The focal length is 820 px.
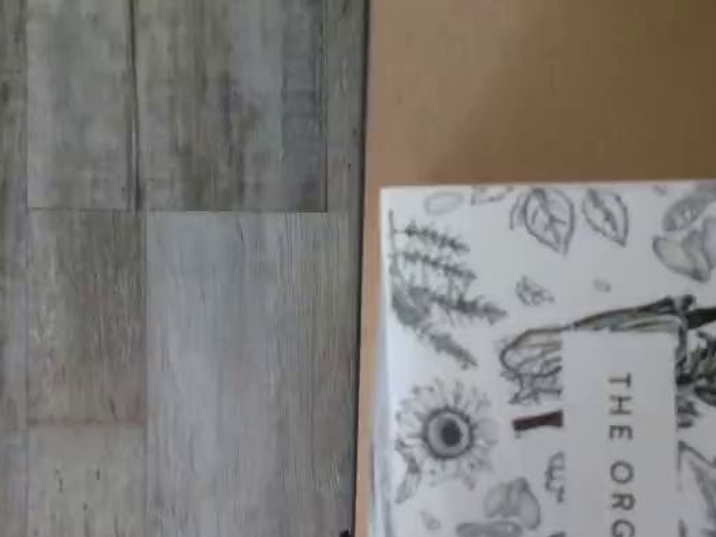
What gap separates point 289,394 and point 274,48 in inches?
6.17

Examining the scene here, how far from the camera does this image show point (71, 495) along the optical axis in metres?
0.373

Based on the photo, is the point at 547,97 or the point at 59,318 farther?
the point at 59,318

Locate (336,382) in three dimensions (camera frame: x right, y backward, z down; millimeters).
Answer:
(-10, -375, 52)

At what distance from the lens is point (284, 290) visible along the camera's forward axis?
0.374 metres

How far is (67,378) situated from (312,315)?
0.376 feet

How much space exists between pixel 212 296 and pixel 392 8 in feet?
0.499

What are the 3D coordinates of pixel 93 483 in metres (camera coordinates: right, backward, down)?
(-0.120, -0.373, 0.097)

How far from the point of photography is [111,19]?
14.59 inches

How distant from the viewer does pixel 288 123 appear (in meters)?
0.372

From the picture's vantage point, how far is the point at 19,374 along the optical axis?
1.223ft

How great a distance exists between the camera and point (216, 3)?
37.1 cm

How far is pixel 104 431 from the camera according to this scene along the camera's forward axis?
0.373 meters

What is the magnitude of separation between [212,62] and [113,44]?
4.4cm

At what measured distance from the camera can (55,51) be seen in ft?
1.217

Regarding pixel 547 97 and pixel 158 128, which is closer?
pixel 547 97

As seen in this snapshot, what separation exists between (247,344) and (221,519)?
81mm

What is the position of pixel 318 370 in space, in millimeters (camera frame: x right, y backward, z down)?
(-18, -374, 46)

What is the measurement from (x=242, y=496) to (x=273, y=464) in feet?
0.067

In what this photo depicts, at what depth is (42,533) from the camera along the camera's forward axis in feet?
1.226

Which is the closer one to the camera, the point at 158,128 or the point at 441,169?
the point at 441,169
